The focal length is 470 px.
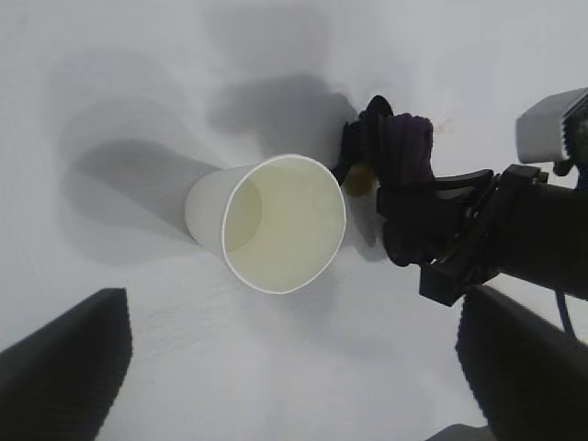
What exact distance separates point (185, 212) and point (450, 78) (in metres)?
0.260

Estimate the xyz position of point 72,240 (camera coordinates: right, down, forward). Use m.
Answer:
(-0.119, 0.017, 0.249)

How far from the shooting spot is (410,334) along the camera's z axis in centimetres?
40.2

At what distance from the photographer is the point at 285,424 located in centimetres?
33.4

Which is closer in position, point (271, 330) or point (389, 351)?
point (271, 330)

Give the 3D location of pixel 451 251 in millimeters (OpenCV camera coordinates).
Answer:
(88, 25, 276)

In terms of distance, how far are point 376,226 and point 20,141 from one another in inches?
9.66

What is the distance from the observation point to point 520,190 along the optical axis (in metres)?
0.260

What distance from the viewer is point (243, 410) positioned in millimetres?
314

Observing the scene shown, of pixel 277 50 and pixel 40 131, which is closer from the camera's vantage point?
pixel 40 131

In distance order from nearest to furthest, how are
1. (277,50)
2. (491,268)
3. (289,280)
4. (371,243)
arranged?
(289,280)
(491,268)
(277,50)
(371,243)

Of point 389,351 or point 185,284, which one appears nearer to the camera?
point 185,284

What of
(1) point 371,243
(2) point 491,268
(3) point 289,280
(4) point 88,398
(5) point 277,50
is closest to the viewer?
(4) point 88,398

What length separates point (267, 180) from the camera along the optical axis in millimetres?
295

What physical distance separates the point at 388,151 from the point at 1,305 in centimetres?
23.2

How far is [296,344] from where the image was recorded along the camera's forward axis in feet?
1.101

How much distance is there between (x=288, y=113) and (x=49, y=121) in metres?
0.144

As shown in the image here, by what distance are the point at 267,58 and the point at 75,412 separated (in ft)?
0.837

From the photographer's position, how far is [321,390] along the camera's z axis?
35.0 centimetres

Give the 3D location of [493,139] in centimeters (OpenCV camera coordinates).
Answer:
(18.2, -6.5, 44.7)

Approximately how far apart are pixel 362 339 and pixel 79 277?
0.702 feet

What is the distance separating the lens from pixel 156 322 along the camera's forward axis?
0.910 ft

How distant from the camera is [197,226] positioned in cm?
24.8
